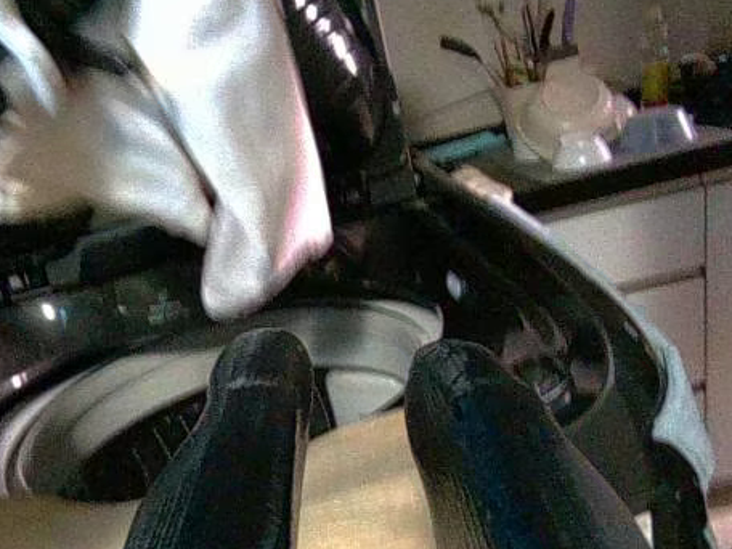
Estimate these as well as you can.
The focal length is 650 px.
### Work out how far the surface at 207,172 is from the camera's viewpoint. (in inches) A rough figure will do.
13

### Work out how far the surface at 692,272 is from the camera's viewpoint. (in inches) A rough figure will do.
40

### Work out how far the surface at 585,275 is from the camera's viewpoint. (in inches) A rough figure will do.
15

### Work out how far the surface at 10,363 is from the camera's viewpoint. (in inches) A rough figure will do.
23

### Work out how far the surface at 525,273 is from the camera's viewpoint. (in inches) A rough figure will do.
17

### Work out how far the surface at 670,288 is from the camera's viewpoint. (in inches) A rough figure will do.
40

